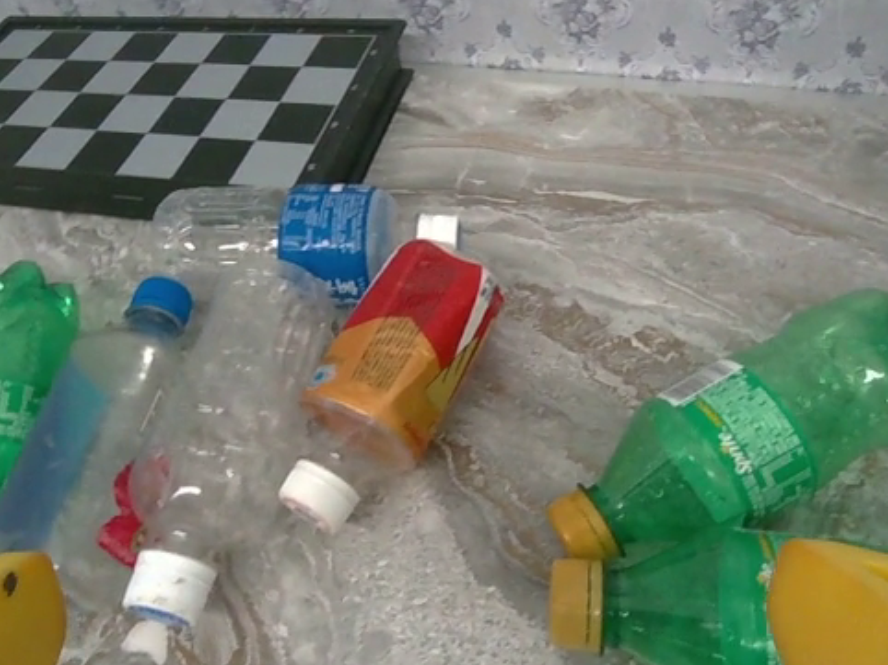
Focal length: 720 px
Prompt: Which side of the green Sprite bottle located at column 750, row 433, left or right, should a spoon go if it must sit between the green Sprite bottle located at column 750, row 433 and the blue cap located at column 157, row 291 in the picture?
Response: left

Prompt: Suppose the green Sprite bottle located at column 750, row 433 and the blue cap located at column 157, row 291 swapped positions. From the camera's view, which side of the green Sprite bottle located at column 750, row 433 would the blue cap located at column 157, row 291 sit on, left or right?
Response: right

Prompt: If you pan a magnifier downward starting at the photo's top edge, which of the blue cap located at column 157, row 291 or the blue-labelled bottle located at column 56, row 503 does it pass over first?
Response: the blue cap

